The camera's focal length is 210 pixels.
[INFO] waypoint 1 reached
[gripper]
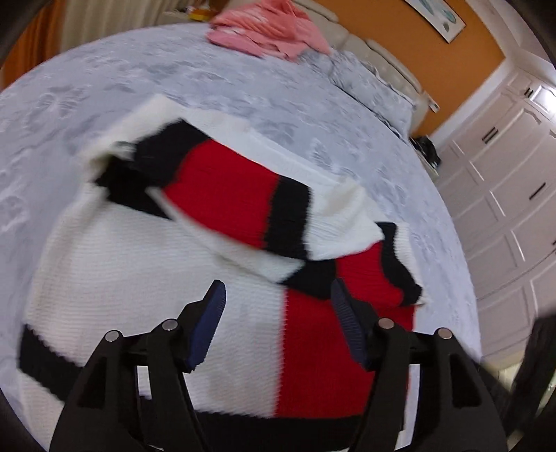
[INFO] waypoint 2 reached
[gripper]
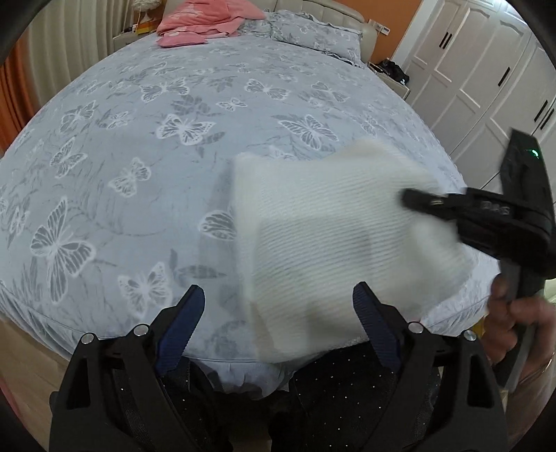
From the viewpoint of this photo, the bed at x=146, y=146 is 30.4 cm away.
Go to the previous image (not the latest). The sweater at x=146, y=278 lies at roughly 14.2 cm from the camera.
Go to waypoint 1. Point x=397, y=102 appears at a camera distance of 108.2 cm.
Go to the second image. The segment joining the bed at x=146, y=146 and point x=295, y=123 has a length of 31.2 cm.
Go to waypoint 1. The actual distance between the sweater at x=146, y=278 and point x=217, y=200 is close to 9.3 cm.
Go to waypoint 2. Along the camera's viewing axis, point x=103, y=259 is 19.9 cm out.
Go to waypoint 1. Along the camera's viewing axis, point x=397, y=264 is 27.6 cm out.
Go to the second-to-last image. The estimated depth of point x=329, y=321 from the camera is 19.4 cm.
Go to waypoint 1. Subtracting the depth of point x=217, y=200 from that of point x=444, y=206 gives 70.3 cm.
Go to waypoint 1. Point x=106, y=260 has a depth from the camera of 13.0 cm.
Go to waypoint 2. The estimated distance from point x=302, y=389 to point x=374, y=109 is 84.7 cm.
